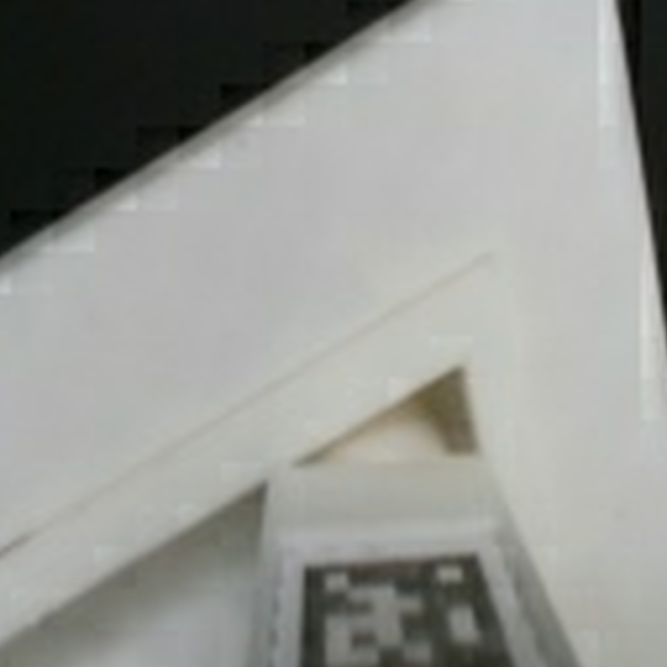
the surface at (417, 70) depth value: 10.7 cm
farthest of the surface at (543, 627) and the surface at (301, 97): the surface at (301, 97)
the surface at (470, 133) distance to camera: 10.8 cm
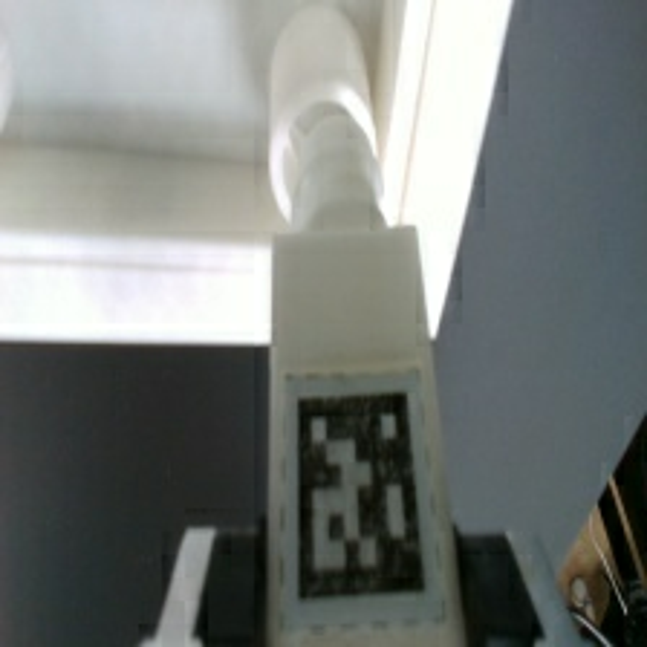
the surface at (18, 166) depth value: 15.1 cm
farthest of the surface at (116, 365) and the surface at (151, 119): the surface at (116, 365)
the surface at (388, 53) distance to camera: 13.7 cm
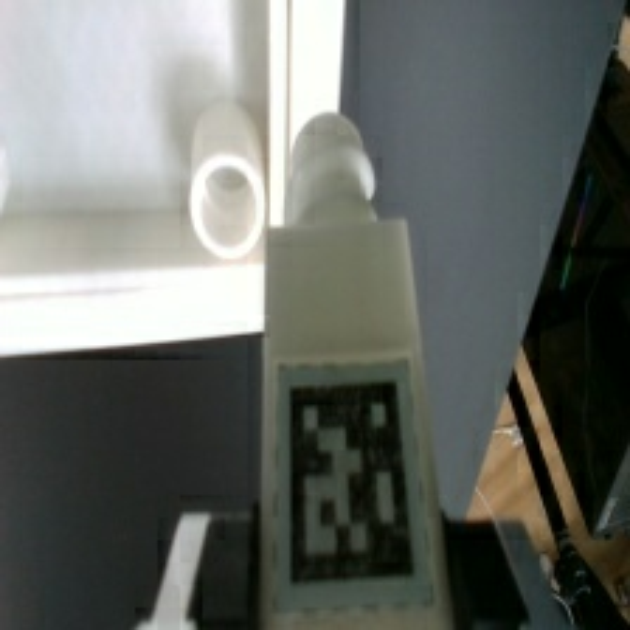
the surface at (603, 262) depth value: 106.9 cm
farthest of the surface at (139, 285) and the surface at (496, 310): the surface at (496, 310)
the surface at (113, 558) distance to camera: 33.6 cm
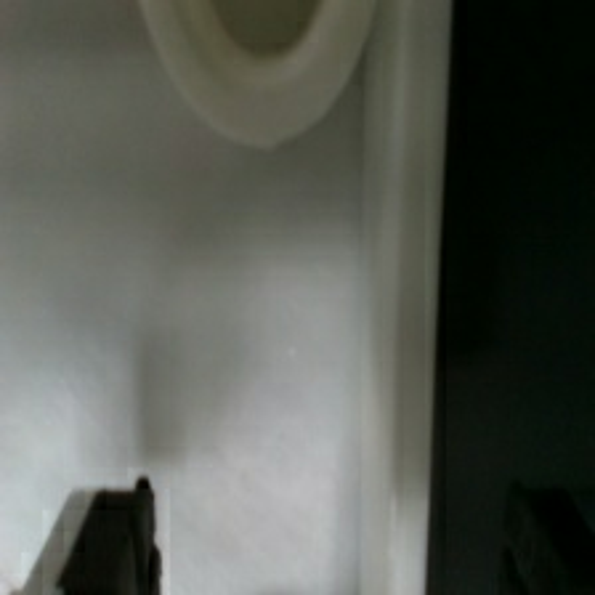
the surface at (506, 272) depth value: 9.9 cm
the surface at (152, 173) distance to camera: 8.8 cm
